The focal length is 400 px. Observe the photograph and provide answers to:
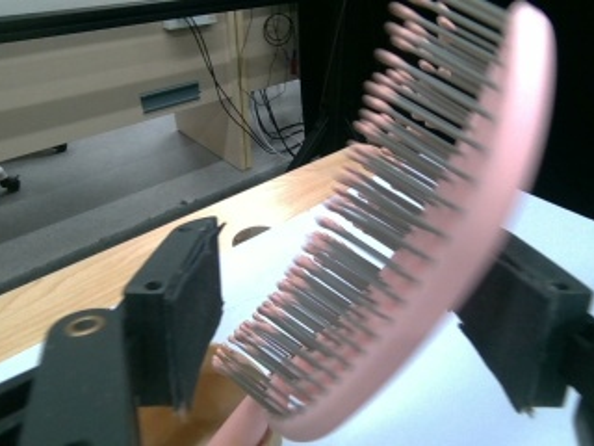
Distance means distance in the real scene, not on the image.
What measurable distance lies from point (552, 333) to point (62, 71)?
1.331 m

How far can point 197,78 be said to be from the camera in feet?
4.568

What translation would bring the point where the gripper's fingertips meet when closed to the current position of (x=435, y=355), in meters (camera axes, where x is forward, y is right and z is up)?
(0.156, 0.083, -0.082)

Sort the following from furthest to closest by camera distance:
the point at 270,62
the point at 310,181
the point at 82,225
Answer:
the point at 270,62
the point at 82,225
the point at 310,181

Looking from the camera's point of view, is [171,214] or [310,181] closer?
[310,181]

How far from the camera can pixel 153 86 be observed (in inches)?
51.30

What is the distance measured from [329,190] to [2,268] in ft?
4.046

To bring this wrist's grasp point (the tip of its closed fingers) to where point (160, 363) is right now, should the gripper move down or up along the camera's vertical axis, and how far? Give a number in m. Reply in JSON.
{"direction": "down", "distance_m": 0.021}

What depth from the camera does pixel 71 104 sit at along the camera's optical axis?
3.823 ft

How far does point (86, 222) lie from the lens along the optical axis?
141.6 centimetres

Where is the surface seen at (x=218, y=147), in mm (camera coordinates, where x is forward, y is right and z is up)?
(1777, -351, 334)

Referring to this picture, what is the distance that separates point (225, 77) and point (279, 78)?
24.8 centimetres

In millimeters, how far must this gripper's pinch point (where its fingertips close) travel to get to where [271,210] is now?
321

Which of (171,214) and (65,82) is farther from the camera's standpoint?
(171,214)

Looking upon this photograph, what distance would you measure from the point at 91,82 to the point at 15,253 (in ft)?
1.988

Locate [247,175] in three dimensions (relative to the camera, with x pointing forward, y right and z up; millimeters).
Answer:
(1680, -207, 198)

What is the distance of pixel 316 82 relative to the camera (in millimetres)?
1421

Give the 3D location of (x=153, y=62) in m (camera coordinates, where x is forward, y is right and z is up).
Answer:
(1.266, -0.459, 0.512)

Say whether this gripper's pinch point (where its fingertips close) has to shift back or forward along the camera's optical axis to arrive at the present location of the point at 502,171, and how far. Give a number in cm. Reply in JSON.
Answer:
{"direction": "back", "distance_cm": 4.3}

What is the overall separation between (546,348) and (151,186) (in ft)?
5.469

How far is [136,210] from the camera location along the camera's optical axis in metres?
1.467

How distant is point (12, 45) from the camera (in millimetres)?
1007

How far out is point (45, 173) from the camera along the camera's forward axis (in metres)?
1.678

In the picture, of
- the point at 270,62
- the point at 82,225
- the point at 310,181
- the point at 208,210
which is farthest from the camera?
the point at 270,62

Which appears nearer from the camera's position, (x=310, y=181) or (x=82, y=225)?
(x=310, y=181)

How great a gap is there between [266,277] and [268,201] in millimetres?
137

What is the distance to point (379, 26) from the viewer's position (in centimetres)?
121.8
